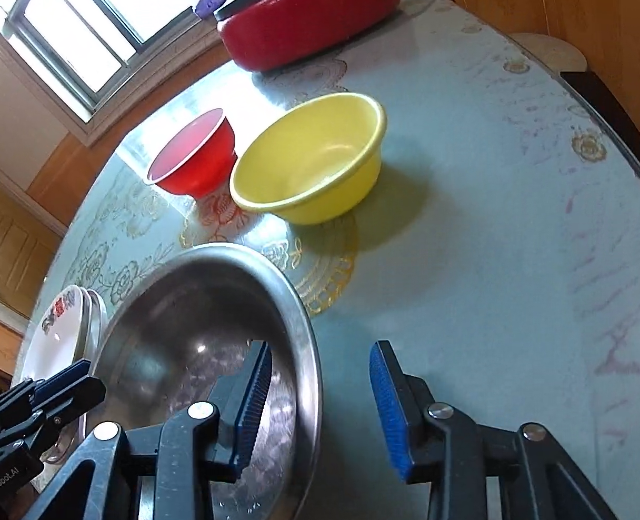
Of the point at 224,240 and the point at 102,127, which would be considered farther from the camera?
the point at 102,127

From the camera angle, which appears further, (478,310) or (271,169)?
(271,169)

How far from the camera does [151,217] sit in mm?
383

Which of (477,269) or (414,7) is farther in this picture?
(414,7)

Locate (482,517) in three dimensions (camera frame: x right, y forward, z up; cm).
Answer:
(3.1, 4.1, -4.9)

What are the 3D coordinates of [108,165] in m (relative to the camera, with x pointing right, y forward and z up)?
(-0.618, 0.776, 0.280)

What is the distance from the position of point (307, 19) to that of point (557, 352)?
1.592 feet

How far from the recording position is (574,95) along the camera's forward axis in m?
0.18

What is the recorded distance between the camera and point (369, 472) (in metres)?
0.12

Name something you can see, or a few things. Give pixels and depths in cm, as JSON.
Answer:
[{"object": "steel bowl", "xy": [201, 359], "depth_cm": 18.4}, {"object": "table", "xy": [511, 211], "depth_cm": 16.1}]

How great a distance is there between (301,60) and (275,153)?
0.31 meters

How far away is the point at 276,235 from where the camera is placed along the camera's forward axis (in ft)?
0.79

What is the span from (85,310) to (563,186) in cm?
38.3

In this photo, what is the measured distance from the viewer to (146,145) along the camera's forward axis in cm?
63.1

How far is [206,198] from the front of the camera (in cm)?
33.1

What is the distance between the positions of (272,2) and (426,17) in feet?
0.75

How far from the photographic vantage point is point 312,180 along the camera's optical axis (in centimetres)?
24.8

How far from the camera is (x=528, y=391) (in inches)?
4.42
